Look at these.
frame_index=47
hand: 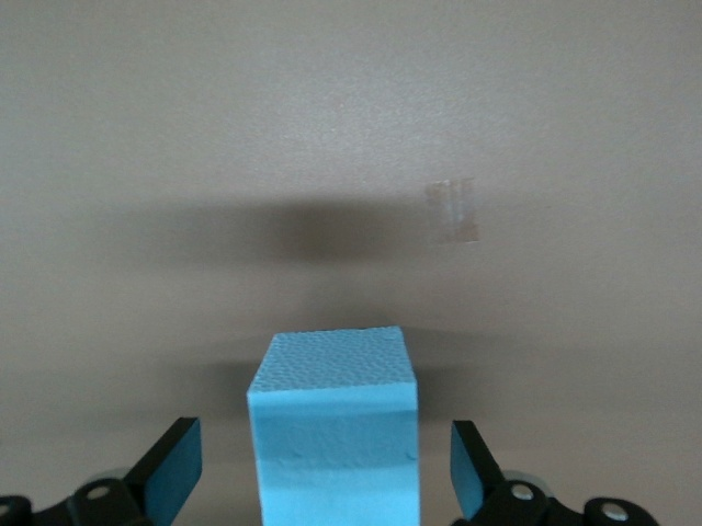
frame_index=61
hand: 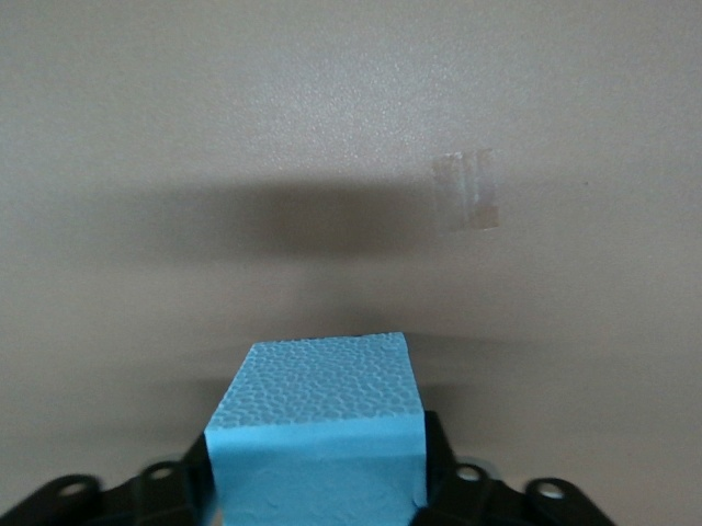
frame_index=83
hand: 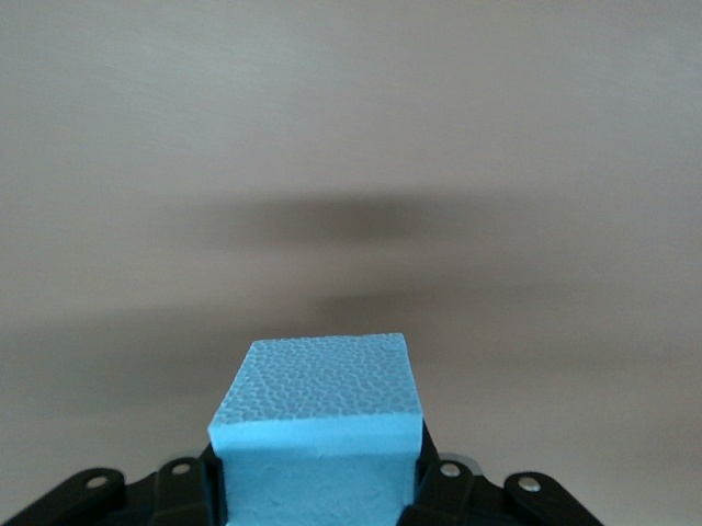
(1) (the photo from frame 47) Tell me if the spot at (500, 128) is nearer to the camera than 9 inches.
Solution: Yes.
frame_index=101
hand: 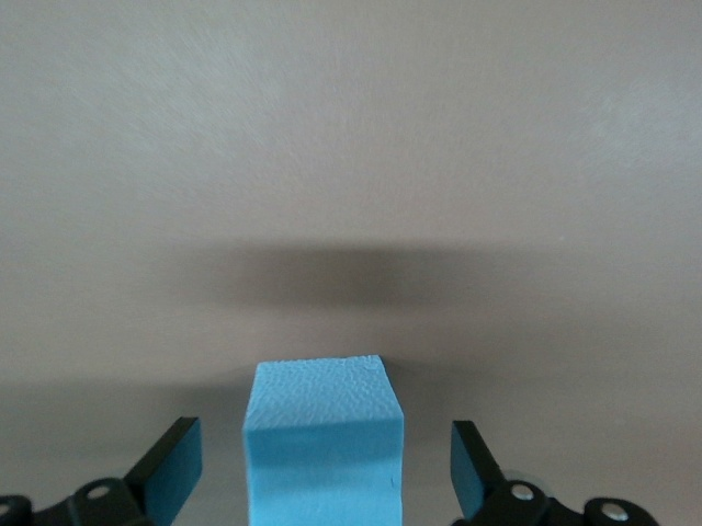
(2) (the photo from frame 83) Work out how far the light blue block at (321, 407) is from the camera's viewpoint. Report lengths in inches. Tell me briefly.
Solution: 4.9 inches, roughly.
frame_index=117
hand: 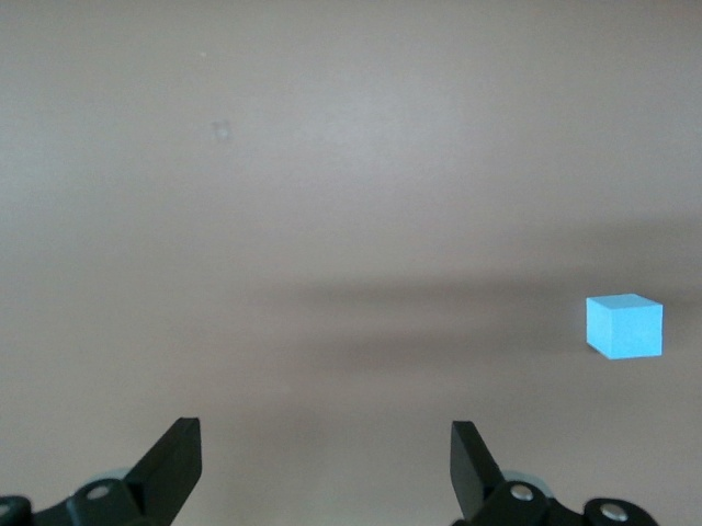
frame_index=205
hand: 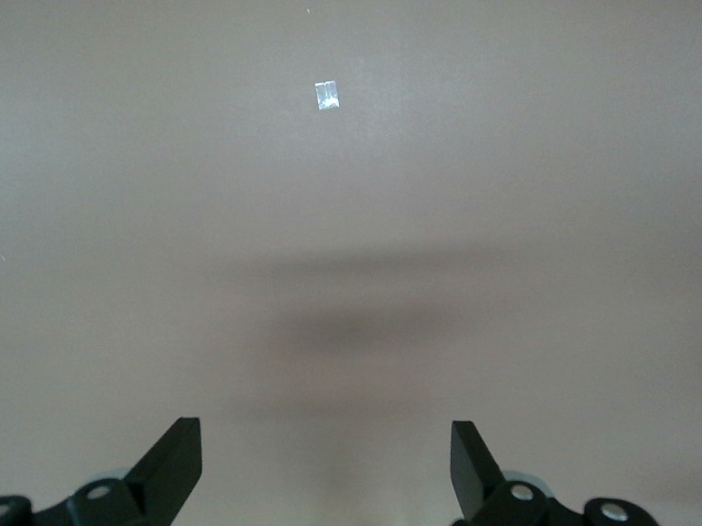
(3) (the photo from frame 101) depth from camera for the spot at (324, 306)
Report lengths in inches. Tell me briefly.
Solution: Looks like 8.2 inches.
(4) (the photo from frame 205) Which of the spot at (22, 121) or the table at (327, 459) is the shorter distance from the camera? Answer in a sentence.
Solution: That would be the spot at (22, 121).
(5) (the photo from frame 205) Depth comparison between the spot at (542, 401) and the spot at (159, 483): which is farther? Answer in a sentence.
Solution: I'd go with the spot at (542, 401).
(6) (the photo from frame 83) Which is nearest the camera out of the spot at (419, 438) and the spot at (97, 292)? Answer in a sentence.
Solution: The spot at (419, 438) is closest.
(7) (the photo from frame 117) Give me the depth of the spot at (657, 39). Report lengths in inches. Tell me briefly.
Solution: Close to 19.1 inches.
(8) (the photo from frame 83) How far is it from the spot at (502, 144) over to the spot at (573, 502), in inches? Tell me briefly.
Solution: approx 8.7 inches
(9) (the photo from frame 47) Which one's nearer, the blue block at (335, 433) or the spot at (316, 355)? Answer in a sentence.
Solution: The blue block at (335, 433) is closer.
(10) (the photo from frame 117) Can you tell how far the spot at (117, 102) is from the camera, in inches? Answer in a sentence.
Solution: I'd estimate 20.8 inches.
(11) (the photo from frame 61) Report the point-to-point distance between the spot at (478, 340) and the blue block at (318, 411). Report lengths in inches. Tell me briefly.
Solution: Close to 3.2 inches.
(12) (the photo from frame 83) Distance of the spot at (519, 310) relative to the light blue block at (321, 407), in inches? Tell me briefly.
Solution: Just about 8.9 inches.
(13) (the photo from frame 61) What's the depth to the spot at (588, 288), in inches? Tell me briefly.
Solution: 6.5 inches or so.
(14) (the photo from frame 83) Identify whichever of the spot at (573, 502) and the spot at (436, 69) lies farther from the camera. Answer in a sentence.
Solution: It would be the spot at (436, 69).
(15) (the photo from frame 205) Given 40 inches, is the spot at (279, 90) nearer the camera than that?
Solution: Yes.
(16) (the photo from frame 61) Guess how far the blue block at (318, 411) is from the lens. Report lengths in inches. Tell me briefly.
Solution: 4.6 inches.
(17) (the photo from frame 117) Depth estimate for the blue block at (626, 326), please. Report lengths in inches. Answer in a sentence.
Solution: I'd estimate 19.5 inches.
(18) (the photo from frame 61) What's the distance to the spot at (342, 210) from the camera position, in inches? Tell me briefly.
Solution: 6.2 inches or so.
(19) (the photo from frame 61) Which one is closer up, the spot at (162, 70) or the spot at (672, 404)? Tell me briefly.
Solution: Should be the spot at (162, 70).
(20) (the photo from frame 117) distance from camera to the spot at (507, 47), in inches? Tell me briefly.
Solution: Estimated at 19.5 inches.
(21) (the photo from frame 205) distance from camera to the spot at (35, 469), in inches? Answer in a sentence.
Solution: I'd estimate 25.5 inches.
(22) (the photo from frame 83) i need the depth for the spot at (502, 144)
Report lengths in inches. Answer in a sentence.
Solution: I'd estimate 10.6 inches.
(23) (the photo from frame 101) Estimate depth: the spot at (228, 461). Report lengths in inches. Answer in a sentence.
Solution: Its depth is about 8.7 inches.
